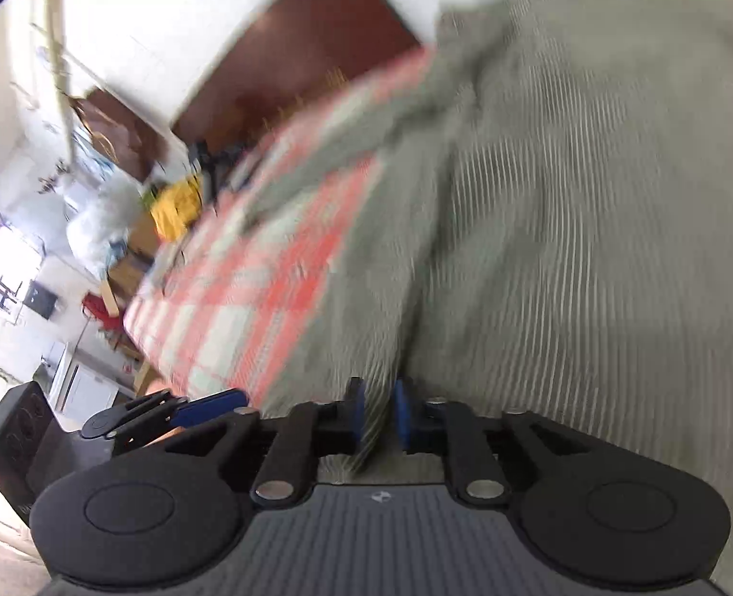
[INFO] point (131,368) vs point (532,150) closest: Point (532,150).
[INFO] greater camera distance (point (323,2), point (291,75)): Point (291,75).
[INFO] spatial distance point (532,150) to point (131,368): 105 in.
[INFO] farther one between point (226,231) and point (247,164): Point (247,164).
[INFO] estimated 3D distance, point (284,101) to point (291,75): 3 in.
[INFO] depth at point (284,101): 29 in.
